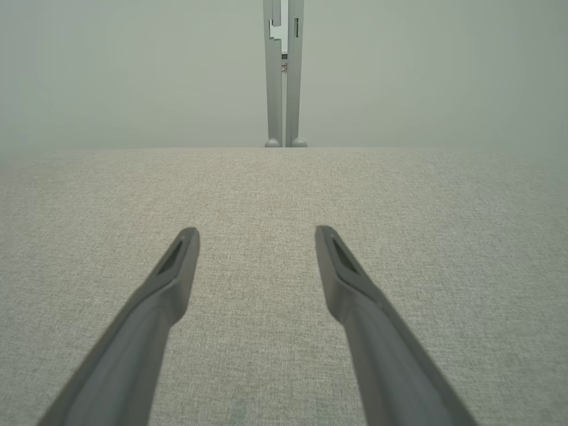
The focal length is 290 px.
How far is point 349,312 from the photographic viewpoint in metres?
0.082

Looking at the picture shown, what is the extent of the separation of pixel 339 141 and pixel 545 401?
2.168 ft

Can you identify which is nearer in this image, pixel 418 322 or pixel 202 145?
pixel 418 322

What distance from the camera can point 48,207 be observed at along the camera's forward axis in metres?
0.309

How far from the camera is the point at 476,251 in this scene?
0.276 metres

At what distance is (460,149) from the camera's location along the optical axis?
452 millimetres

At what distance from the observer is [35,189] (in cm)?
34.2

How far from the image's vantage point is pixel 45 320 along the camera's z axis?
8.02 inches

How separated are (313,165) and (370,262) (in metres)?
0.175

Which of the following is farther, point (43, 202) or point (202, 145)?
point (202, 145)

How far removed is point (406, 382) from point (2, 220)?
415 millimetres

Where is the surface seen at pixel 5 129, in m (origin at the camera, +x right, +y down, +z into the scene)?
(-0.815, -0.247, 0.740)

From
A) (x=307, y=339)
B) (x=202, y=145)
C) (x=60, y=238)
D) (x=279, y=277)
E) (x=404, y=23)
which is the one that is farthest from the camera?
(x=202, y=145)

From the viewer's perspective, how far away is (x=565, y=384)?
7.59 inches

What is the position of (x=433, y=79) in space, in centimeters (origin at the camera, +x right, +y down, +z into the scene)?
(32.9, -29.4, 67.9)

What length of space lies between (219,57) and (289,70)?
0.162 meters

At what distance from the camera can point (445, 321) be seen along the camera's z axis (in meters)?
0.222
